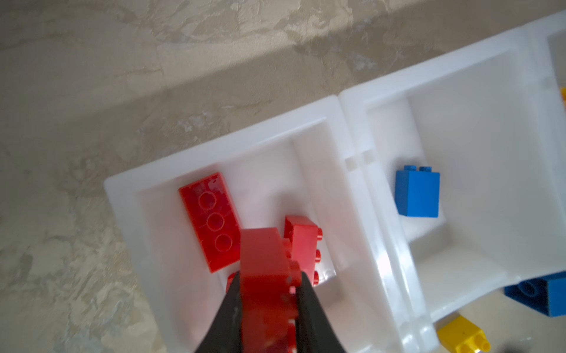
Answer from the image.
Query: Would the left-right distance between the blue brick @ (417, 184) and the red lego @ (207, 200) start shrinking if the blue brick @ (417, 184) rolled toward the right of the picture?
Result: No
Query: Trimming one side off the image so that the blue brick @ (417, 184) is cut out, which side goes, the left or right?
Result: Right
